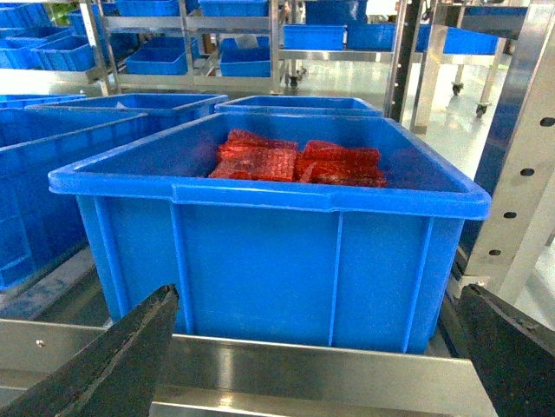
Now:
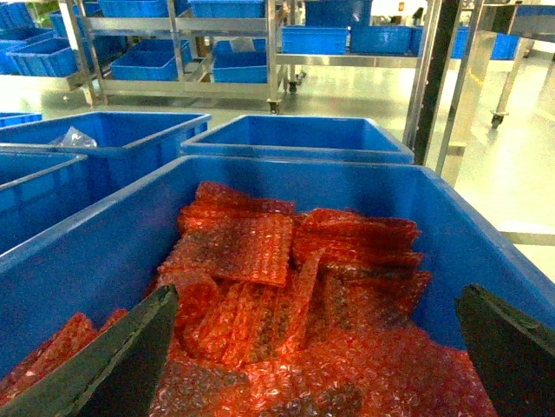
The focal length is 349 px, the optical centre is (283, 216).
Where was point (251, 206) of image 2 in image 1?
[267, 143]
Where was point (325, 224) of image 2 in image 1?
[317, 150]
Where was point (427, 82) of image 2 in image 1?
[398, 66]
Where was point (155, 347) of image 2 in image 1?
on the gripper
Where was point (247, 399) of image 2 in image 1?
hidden
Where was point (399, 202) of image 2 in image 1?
[370, 144]
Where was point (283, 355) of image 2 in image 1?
hidden
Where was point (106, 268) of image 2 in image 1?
[183, 164]
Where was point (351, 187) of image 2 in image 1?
[337, 133]
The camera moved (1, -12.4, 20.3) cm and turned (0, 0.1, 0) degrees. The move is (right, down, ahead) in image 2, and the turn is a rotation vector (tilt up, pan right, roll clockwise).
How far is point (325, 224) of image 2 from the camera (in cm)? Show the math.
Same point in image 1: (317, 150)
Lens distortion: small
Corrected for the turn = (317, 150) rotated by (0, -0.1, 0) degrees = (316, 150)
Parallax in y = 150 - 224 = -74 px
Pixels from centre = 150 - 216 = -66 px
Depth = (focal length * move down - pixels from centre * move ahead) / parallax = (349 * (-12.4) - (-66) * 20.3) / (-74) = (-4327.6 - (-1339.8)) / (-74) = -2987.8 / (-74) = 40.4 cm
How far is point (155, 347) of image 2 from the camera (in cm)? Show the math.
Same point in image 1: it moves with the camera, so can't triangulate
Depth ~ 8.6 cm
